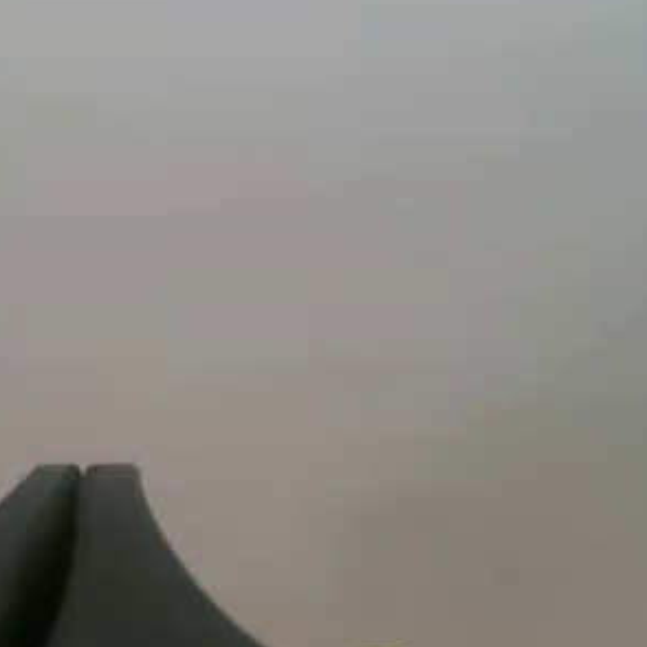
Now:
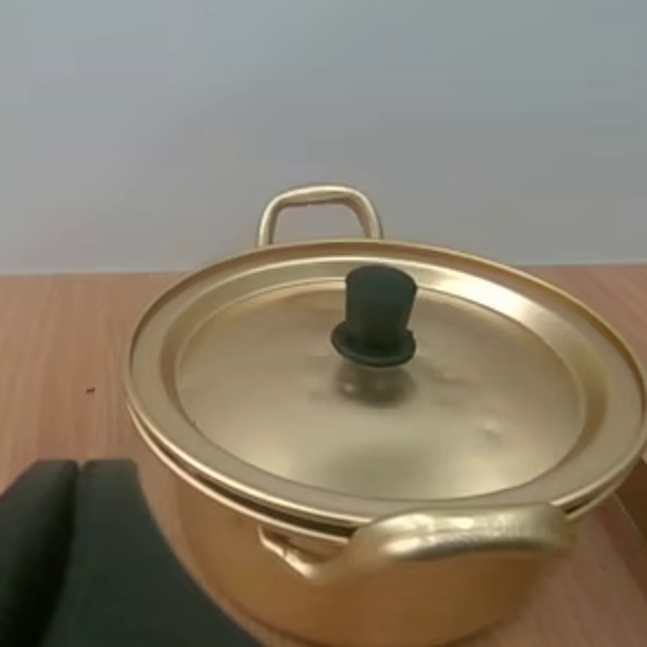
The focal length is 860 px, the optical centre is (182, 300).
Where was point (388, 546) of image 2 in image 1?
out of view
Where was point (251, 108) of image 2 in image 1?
[322, 548]
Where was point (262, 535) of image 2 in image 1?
out of view
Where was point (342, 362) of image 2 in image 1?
out of view
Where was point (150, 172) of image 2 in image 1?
[234, 595]
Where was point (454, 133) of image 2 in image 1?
[498, 574]
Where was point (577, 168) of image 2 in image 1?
[611, 608]
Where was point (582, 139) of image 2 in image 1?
[613, 584]
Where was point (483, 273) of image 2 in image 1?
out of view
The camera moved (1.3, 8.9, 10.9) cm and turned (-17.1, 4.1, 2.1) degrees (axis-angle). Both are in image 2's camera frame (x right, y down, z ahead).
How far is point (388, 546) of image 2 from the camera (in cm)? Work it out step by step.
Same point in image 1: out of view, so can't triangulate
Estimated depth ≈ 20.0 cm
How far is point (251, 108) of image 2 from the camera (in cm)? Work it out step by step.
Same point in image 1: (322, 548)
Lens distortion: small
Without the rotation = (322, 548) rotated by (17.1, -4.1, -2.1) degrees = (259, 280)
Parallax in y = 280 - 108 = 172 px
Pixels from centre = 280 - 300 = -20 px
Depth = (focal length * move down - pixels from centre * move ahead) / parallax = (860 * 8.9 - (-20) * 10.9) / 172 = (7654 - (-218)) / 172 = 7872 / 172 = 45.8 cm
